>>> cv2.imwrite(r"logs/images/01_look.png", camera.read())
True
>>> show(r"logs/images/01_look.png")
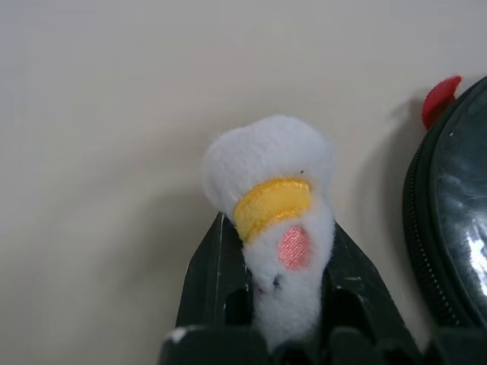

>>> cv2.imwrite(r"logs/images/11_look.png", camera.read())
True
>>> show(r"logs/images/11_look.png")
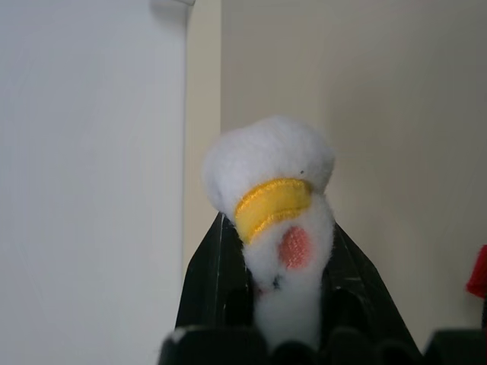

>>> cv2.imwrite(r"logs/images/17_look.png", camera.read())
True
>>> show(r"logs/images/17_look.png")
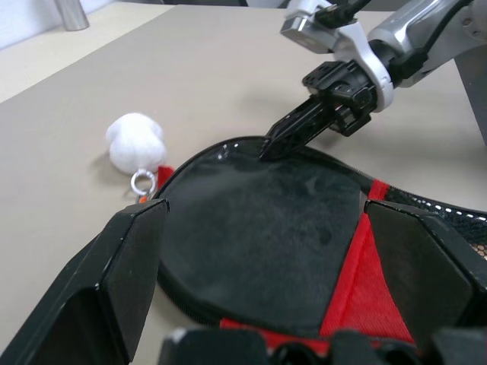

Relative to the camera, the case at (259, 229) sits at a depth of 231 millimeters.
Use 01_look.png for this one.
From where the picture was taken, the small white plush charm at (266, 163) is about 67 millimeters away.
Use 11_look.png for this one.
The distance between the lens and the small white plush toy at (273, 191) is 61 millimeters.
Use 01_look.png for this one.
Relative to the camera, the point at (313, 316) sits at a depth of 62 millimeters.
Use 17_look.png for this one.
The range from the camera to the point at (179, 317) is 186 millimeters.
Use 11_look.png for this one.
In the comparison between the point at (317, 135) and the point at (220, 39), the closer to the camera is the point at (317, 135).
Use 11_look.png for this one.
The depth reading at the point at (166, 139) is 578 millimeters.
